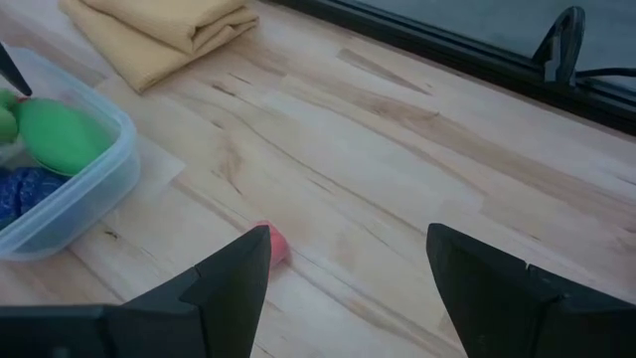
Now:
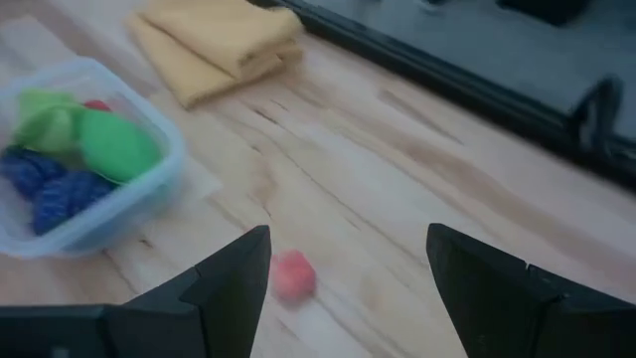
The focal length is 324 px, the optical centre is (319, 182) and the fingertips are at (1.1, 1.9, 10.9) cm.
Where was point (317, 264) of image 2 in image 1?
[288, 232]
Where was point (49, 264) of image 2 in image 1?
[5, 266]
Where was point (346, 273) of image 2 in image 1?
[320, 238]
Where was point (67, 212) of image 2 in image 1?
[15, 212]
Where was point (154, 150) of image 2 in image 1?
[104, 138]
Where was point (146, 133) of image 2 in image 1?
[95, 122]
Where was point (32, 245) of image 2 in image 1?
out of view
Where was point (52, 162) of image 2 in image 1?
out of view
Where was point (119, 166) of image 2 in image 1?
[67, 158]
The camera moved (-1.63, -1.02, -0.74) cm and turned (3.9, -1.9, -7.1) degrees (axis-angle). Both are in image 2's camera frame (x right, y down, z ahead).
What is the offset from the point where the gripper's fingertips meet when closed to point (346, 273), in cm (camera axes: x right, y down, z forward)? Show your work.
Match in image 1: (320, 238)
Lens distortion: small
With the camera's turn undone = (320, 238) rotated by (-3.9, 1.9, 7.1) degrees = (322, 261)
Parallax in x = 322 − 346 = -24 px
Pixels from centre = 322 − 319 = 3 px
Depth = (focal length × move right − pixels from centre × move ahead) / parallax = (324 × (-1.63) − 3 × (-0.74)) / (-24) = (-528.12 − (-2.22)) / (-24) = -525.9 / (-24) = 21.9 cm
Right of the camera = (x − centre x) × depth / focal length = (346 − 319) × 21.9 / 324 = 1.8 cm
Down from the camera = (y − centre y) × depth / focal length = (273 − 182) × 21.9 / 324 = 6.2 cm
Offset = (right, down, depth) − fingertips = (1.8, 6.2, 21.9) − (1.1, 1.9, 10.9) = (0.7, 4.3, 11.0) cm
If I closed now, would that point be between the fingertips? no
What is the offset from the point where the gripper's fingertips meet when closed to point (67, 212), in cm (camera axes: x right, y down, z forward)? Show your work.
Match in image 1: (15, 212)
Lens distortion: small
With the camera's turn undone = (15, 212) rotated by (-3.9, 1.9, 7.1) degrees = (31, 197)
Parallax in x = 31 − 67 = -36 px
Pixels from centre = 31 − 319 = -288 px
Depth = (focal length × move right − pixels from centre × move ahead) / parallax = (324 × (-1.63) − (-288) × (-0.74)) / (-36) = (-528.12 − 213.12) / (-36) = -741.24 / (-36) = 20.6 cm
Right of the camera ≈ -16.3 cm
Down from the camera ≈ 1.9 cm
Offset = (right, down, depth) − fingertips = (-16.3, 1.9, 20.6) − (1.1, 1.9, 10.9) = (-17.4, 0.0, 9.7) cm
If I closed now, would that point be between the fingertips? no
